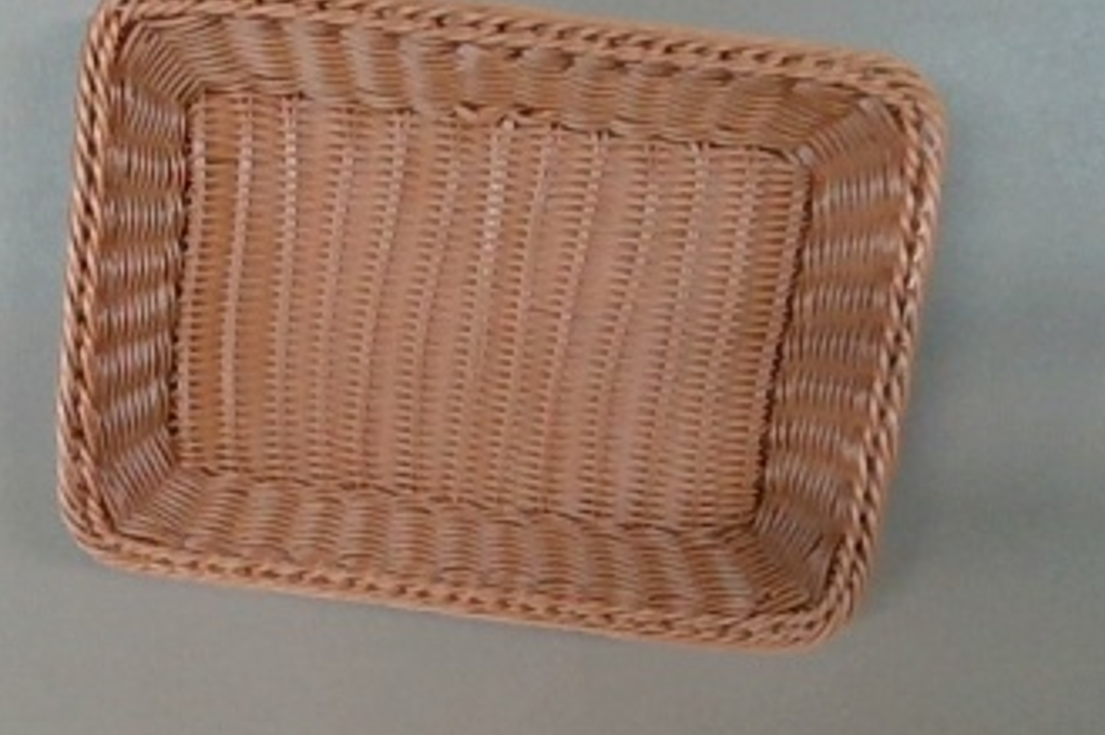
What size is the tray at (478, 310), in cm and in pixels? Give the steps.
Real size ≈ 34.2 cm
Edges: (71, 258), (908, 364)
Apparent size = √((908 − 71)² + (364 − 258)²) = 844 px
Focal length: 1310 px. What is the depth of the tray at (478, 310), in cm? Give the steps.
Depth = focal length × real size / apparent size = 1310 × 34.2 / 844 = 53.1 cm
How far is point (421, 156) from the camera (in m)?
0.575
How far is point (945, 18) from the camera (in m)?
0.556
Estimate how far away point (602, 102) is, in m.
0.550
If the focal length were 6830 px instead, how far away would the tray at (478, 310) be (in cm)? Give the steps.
Depth = focal length × real size / apparent size = 6830 × 34.2 / 844 = 276.8 cm
